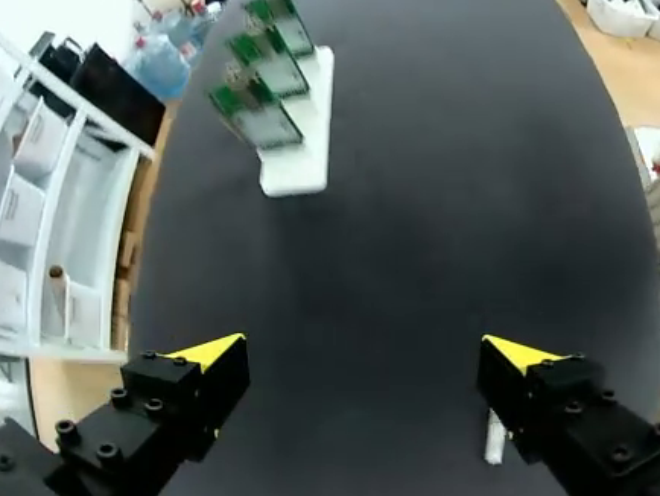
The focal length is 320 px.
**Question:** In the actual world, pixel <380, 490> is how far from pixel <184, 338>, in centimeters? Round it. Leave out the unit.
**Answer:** 28

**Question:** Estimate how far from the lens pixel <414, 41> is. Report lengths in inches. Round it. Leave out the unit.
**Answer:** 15

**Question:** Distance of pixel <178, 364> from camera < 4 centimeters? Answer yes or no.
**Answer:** no

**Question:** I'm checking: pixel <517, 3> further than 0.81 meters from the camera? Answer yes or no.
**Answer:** no

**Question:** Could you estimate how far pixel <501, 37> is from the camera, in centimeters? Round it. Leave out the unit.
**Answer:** 33

